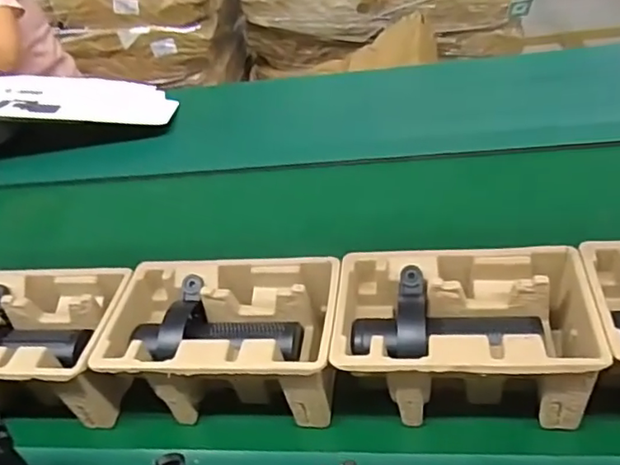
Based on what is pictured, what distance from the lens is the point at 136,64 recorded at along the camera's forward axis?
73.69 inches

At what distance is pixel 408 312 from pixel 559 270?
0.161 metres

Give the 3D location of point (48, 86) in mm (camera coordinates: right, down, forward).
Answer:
(-544, -304, 1225)

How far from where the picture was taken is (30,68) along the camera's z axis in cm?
146.1

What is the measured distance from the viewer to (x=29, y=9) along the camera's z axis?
142.1 cm

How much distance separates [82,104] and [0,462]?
82.2 centimetres

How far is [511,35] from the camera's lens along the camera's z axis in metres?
2.009

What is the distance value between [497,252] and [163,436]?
1.305ft

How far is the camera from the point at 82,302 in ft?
2.026

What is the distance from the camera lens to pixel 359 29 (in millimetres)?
2030

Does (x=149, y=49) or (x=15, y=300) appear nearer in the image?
(x=15, y=300)

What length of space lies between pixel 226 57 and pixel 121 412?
1651mm

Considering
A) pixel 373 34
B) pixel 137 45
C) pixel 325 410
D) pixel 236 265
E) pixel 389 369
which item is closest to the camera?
pixel 389 369

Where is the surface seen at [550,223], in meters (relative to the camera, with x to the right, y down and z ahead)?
(0.294, -0.011, 0.721)

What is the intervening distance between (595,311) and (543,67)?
932mm

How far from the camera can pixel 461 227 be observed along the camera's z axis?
0.767m

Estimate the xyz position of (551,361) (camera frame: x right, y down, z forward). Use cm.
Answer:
(19.4, 10.4, 47.5)

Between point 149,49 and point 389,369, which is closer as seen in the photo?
point 389,369

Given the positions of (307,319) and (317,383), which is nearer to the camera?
(317,383)

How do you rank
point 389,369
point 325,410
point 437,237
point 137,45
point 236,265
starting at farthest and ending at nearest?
1. point 137,45
2. point 437,237
3. point 236,265
4. point 325,410
5. point 389,369

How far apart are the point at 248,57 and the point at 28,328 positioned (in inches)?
77.43

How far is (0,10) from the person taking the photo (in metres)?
1.266

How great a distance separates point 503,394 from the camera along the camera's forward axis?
0.561 m
